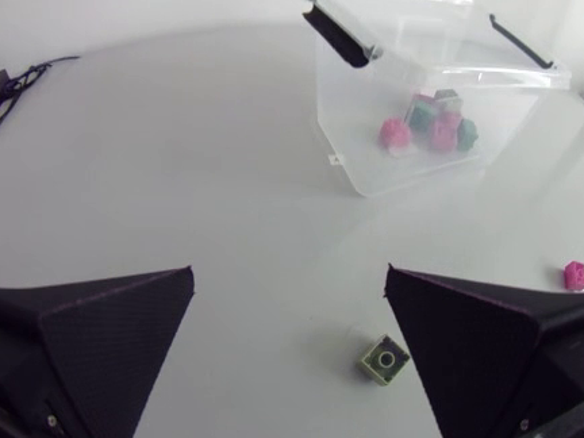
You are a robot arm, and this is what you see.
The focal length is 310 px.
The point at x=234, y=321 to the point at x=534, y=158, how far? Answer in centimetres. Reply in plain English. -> I get 50.5 cm.
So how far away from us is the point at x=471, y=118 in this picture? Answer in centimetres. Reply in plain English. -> Approximately 24.5 cm.
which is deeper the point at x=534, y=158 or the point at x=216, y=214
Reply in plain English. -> the point at x=534, y=158
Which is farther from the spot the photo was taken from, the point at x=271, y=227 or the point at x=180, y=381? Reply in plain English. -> The point at x=271, y=227 lies farther out.
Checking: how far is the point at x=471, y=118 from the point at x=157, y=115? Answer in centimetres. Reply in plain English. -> Close to 38.7 cm.
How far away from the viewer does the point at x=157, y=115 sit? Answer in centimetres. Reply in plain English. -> Its depth is about 38.0 cm.
